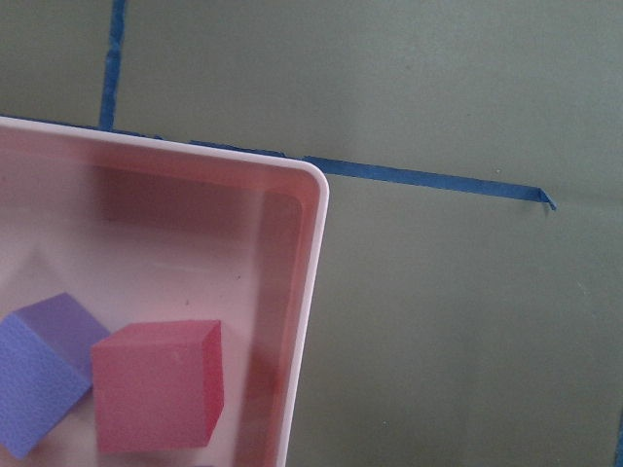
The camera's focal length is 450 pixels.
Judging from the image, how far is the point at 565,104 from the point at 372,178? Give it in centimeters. 14.6 cm
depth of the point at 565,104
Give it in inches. 12.5 in
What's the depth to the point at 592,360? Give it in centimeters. 32.1 cm
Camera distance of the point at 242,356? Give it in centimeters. 31.5 cm
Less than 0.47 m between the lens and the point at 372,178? Yes
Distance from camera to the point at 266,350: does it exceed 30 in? No
